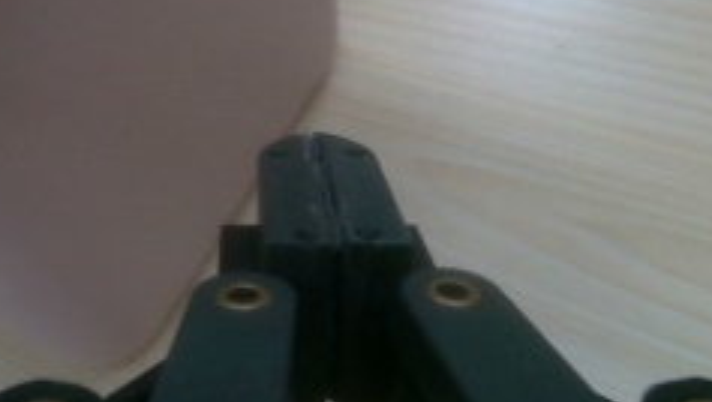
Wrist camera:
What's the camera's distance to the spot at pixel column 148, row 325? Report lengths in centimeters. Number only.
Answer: 18.2
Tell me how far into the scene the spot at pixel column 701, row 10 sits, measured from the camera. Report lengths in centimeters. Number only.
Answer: 23.6
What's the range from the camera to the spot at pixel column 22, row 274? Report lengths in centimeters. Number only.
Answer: 13.6
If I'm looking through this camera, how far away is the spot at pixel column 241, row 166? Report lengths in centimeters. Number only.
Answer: 19.3
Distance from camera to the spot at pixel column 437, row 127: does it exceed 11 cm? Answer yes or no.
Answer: yes
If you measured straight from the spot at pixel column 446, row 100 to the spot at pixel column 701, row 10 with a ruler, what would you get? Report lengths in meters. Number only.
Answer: 0.094
